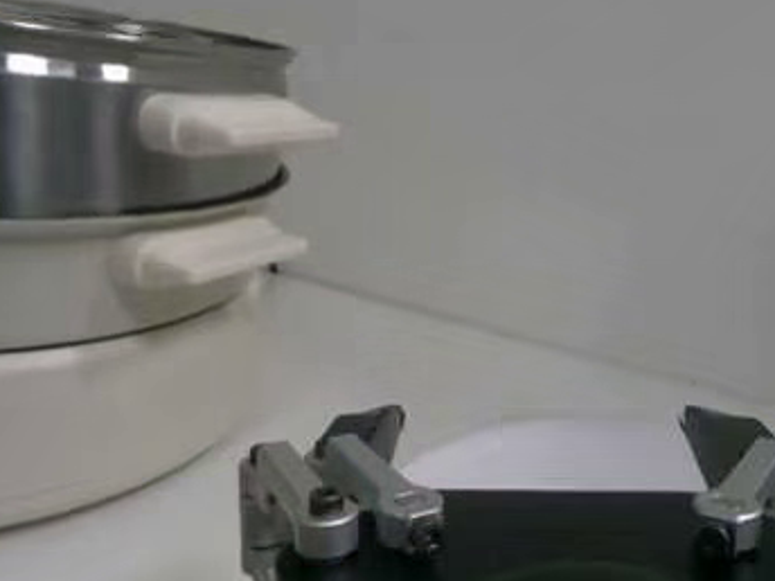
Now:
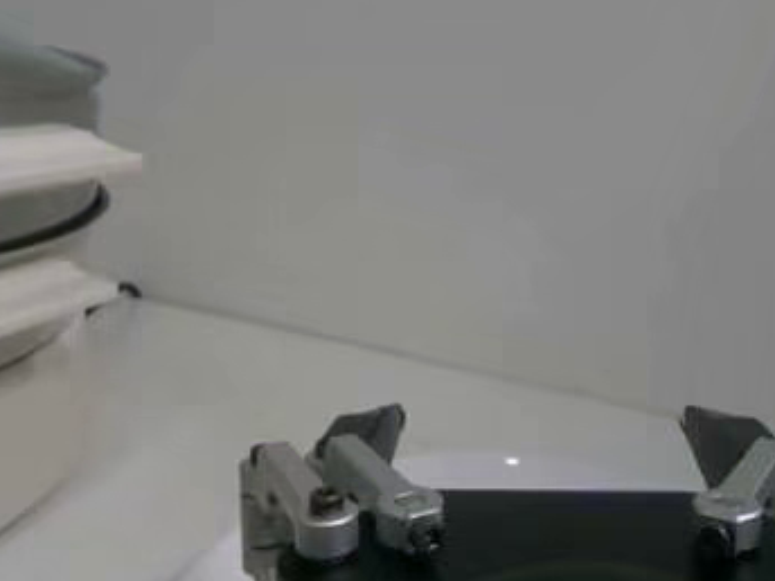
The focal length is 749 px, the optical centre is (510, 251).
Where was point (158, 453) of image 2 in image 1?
[314, 407]
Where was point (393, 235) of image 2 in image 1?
[518, 222]
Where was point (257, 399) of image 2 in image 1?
[394, 368]
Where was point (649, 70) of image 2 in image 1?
out of view
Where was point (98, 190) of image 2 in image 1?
[279, 165]
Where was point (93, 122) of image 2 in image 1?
[289, 99]
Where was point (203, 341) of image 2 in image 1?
[338, 314]
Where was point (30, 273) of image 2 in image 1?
[239, 226]
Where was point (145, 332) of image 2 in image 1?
[289, 305]
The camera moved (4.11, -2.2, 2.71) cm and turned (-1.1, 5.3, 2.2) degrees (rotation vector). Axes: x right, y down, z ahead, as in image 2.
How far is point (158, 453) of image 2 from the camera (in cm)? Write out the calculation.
In image 1: (314, 407)
Lens distortion: small
With the camera's turn undone = (314, 407) rotated by (1.1, -5.3, -2.2) degrees = (245, 405)
Parallax in x = 245 - 158 = 87 px
Pixels from centre = 245 - 510 = -265 px
Depth = (focal length · move right - pixels from centre · move ahead) / parallax = (749 · 4.11 - (-265) · 2.71) / 87 = (3078.39 - (-718.15)) / 87 = 3796.54 / 87 = 43.6 cm
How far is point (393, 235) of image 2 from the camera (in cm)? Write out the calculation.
In image 1: (518, 222)
Lens distortion: small
With the camera's turn undone = (518, 222) rotated by (1.1, -5.3, -2.2) degrees = (447, 209)
Parallax in x = 447 - 393 = 54 px
Pixels from centre = 447 - 510 = -63 px
Depth = (focal length · move right - pixels from centre · move ahead) / parallax = (749 · 4.11 - (-63) · 2.71) / 54 = (3078.39 - (-170.73)) / 54 = 3249.12 / 54 = 60.2 cm
